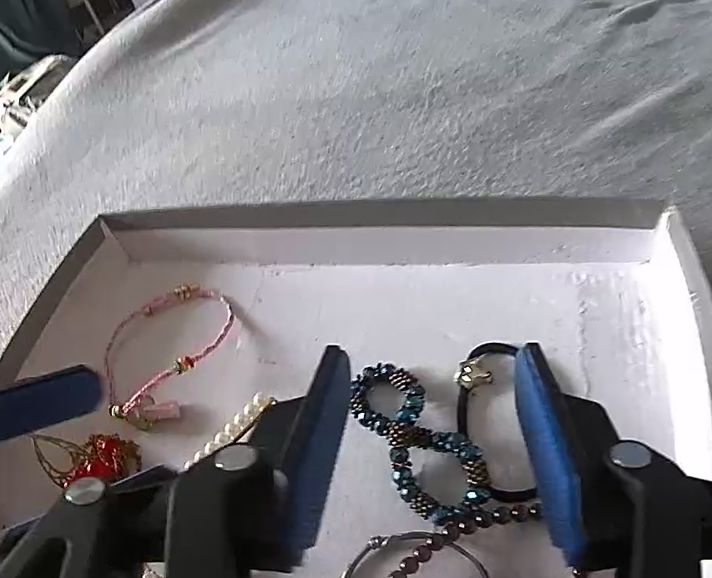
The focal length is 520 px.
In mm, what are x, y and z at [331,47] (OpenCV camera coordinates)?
(-26, -212, 419)

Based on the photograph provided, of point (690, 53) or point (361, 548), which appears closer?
point (361, 548)

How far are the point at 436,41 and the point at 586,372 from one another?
31.4cm

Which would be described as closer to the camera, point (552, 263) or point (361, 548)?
point (361, 548)

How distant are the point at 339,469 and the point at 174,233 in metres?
0.150

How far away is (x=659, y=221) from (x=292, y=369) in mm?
159

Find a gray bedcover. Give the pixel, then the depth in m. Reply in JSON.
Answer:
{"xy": [517, 91], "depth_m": 0.309}

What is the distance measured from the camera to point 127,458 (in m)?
0.197

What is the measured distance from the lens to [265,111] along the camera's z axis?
37.0 cm

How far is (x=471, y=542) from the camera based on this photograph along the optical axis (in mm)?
146

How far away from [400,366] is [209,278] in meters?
0.116

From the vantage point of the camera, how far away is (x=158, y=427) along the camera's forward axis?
0.209m

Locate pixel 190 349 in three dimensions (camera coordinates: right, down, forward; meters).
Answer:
(-0.078, 0.029, 0.233)

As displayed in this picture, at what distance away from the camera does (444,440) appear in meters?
0.168

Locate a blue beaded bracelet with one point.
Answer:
[426,440]

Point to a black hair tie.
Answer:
[491,424]

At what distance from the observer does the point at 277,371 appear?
21.2 cm

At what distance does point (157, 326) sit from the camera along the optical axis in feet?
0.810

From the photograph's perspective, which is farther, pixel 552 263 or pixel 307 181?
pixel 307 181

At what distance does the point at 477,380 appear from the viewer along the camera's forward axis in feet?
0.594
